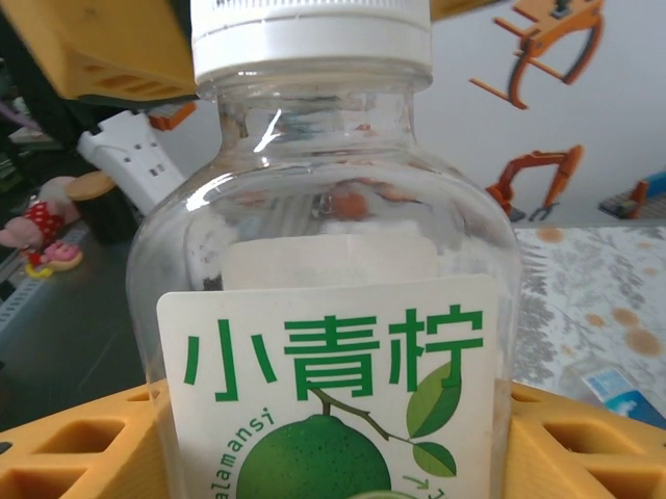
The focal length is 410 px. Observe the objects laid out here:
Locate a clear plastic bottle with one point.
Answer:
(333, 313)

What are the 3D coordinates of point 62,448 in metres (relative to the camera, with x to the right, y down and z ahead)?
(-0.046, 0.034, 0.069)

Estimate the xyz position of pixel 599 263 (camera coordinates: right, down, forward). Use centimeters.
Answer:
(39.7, 2.2, 60.7)

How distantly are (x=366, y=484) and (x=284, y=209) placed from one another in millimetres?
45

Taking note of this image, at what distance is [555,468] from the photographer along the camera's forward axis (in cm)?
6.1

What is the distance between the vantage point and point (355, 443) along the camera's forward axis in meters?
0.062

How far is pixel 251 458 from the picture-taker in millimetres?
63

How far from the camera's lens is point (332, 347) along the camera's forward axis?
2.37 inches

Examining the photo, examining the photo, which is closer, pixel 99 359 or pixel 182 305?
pixel 182 305

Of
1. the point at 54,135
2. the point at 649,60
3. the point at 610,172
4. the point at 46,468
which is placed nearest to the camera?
the point at 46,468

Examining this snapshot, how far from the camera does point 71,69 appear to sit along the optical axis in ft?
0.269

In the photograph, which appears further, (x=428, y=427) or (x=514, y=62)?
(x=514, y=62)

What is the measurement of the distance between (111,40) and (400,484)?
0.102 metres

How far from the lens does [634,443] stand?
0.065 metres

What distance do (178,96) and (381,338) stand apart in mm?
110

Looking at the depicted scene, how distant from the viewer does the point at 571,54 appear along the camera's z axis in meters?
0.574

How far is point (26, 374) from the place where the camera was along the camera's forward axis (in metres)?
0.575

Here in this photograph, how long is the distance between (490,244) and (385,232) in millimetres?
19
